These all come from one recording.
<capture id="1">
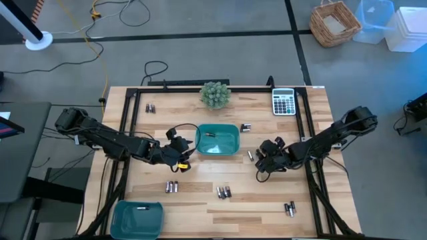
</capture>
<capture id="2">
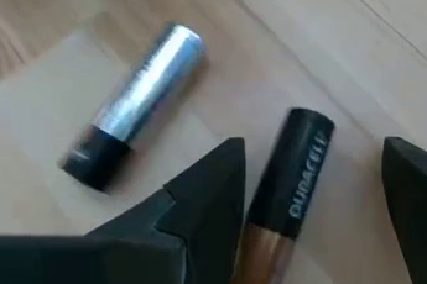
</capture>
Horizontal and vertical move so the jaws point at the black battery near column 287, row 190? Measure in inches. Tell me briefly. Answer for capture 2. The offset is 0.3 inches left and 0.2 inches down.
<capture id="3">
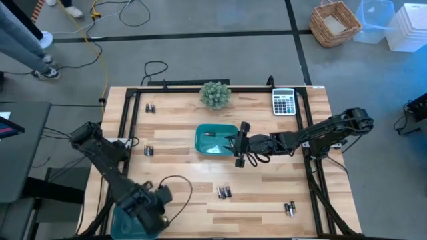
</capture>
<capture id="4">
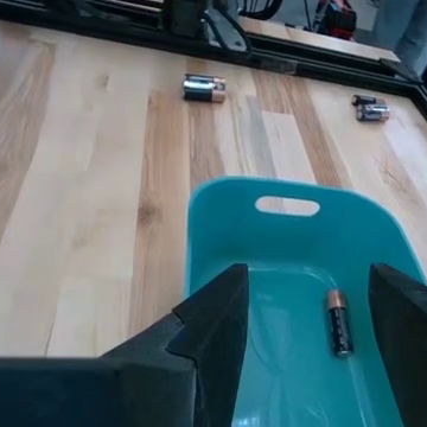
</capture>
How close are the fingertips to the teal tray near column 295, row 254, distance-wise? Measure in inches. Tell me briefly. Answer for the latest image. About 7.8 inches straight-line.
